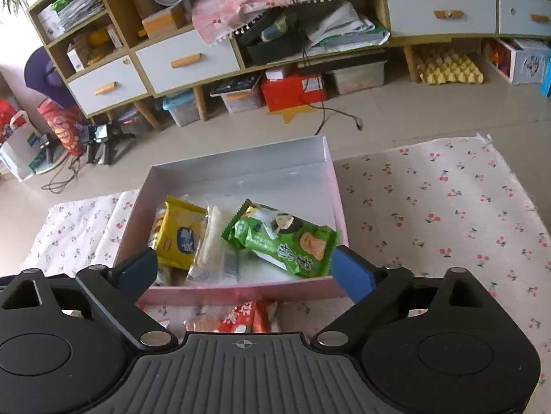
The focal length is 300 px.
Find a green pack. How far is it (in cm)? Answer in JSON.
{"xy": [284, 238], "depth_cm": 27.4}
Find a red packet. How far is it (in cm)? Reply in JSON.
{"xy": [245, 317], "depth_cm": 23.0}
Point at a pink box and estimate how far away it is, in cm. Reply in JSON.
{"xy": [335, 190], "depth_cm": 31.6}
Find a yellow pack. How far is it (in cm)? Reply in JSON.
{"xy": [182, 234], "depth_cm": 32.5}
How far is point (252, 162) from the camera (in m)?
0.401
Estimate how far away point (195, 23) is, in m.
0.921
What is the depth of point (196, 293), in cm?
26.6
